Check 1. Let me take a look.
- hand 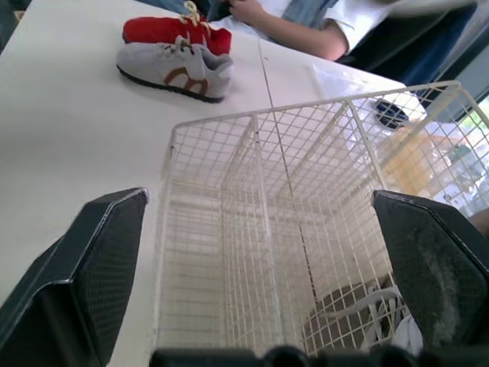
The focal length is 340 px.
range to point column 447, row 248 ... 68 millimeters
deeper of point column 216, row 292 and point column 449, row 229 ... Point column 216, row 292
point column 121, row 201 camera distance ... 79 millimeters
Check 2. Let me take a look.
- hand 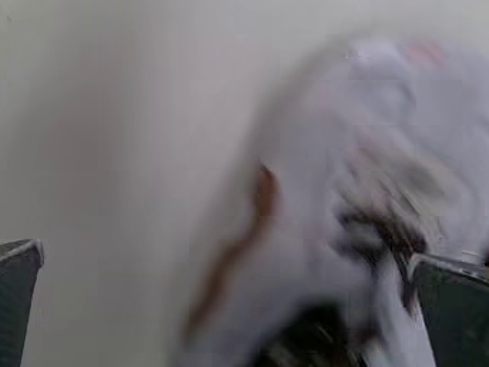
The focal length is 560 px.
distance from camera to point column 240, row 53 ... 174 millimeters
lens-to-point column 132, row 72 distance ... 170 millimeters
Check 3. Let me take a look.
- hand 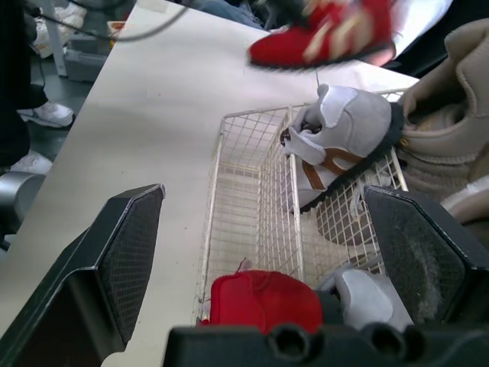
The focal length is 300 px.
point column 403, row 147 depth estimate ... 231 millimeters
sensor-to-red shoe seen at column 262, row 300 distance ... 150 millimeters
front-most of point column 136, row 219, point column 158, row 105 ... Point column 136, row 219
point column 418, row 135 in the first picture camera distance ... 352 millimeters
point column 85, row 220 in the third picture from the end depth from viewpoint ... 70 millimeters
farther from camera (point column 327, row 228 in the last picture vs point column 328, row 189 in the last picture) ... Point column 327, row 228 in the last picture
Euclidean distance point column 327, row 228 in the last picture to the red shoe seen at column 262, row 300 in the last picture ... 214 millimeters
